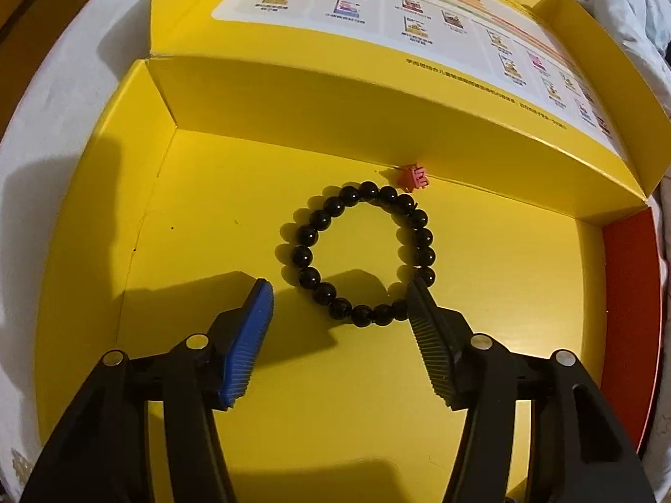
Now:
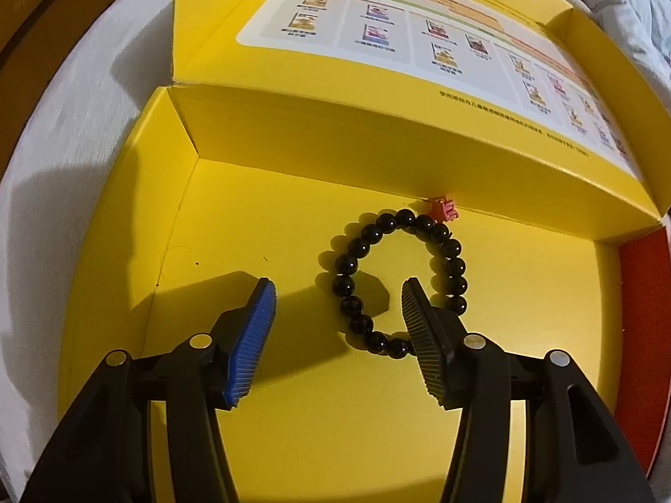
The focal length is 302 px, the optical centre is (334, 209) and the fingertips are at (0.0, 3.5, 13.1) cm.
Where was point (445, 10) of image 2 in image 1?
out of view
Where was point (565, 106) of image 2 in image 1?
[543, 80]
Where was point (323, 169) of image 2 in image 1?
[294, 136]
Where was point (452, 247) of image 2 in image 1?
[418, 217]
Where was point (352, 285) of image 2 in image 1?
[310, 256]
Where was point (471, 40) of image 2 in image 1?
[448, 16]
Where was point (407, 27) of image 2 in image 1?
[381, 2]
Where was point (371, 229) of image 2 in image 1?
[333, 201]
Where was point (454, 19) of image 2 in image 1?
out of view
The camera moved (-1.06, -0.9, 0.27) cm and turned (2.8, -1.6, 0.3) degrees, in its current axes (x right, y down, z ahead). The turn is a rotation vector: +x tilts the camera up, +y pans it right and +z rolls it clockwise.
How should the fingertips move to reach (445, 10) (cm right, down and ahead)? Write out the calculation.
In image 1: out of view, so can't triangulate
Depth ≈ 17.1 cm
Right of the camera ≈ 7.9 cm
Down from the camera ≈ -14.2 cm
Offset = (right, down, depth) - fingertips = (7.9, -14.2, 17.1) - (0.0, 3.5, 13.1) = (7.9, -17.7, 4.0) cm
Between the fingers? no
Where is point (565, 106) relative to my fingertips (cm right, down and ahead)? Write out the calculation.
In image 1: (543, 80)
Lens distortion: too large to triangulate
Depth ≈ 14.3 cm
Right of the camera ≈ 14.7 cm
Down from the camera ≈ -6.6 cm
Offset = (right, down, depth) - fingertips = (14.7, -6.6, 14.3) - (0.0, 3.5, 13.1) = (14.7, -10.1, 1.2) cm
Between the fingers? no
